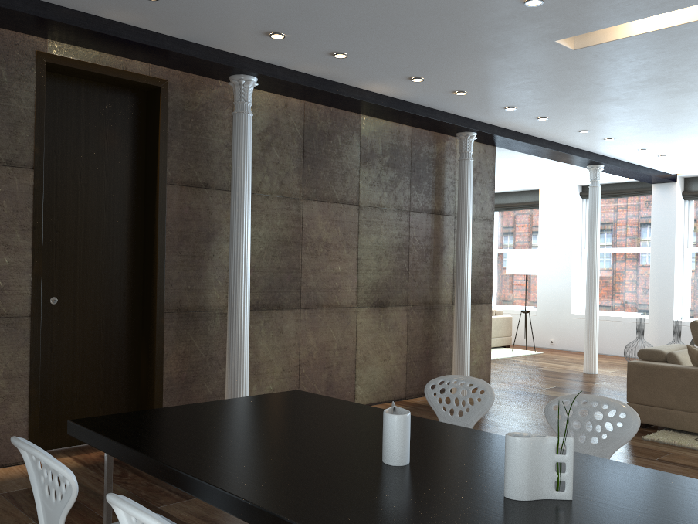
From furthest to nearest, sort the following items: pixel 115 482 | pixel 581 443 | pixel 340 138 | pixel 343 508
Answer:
pixel 340 138 → pixel 115 482 → pixel 581 443 → pixel 343 508

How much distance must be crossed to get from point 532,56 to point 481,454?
12.1 feet

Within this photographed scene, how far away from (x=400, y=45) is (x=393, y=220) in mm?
2415

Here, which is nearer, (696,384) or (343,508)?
(343,508)

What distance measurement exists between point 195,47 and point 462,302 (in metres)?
3.95

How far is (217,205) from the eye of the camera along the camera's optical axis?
223 inches

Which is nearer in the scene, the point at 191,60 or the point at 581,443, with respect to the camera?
the point at 581,443

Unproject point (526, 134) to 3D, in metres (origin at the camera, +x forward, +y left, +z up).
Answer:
(8.03, -2.08, 1.49)

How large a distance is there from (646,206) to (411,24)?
8608mm

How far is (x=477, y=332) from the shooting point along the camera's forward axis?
813 cm

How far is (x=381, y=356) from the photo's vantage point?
7.00 m

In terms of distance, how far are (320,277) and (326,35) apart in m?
2.37

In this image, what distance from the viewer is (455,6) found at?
13.9ft

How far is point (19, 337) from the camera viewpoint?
4.60 meters

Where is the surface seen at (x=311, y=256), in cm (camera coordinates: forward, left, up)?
(636, 35, 5)

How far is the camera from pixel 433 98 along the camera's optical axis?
21.3 feet

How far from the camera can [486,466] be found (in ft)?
7.28

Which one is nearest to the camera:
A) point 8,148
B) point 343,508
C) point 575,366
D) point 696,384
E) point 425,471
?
point 343,508

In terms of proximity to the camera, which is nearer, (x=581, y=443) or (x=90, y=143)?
(x=581, y=443)

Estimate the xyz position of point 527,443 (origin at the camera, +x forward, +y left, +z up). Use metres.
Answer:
(1.89, -0.50, -0.50)

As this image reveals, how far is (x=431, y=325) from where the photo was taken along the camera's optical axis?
7542 mm

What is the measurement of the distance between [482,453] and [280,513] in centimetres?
90

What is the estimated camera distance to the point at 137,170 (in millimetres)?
5430
